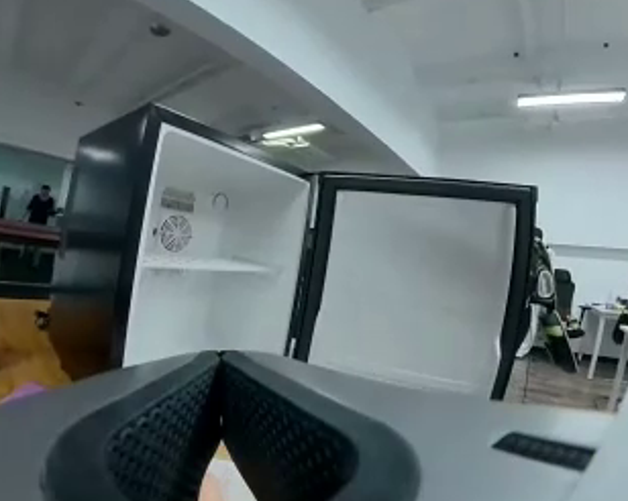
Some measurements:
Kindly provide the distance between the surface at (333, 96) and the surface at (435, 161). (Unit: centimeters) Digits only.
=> 288.3
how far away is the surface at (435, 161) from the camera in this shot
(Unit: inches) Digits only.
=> 178.4
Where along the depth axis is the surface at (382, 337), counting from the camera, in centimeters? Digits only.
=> 61.4
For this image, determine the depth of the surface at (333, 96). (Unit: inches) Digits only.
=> 85.3
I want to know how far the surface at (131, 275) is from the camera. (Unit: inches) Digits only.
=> 13.5
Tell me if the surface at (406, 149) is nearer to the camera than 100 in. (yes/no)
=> No
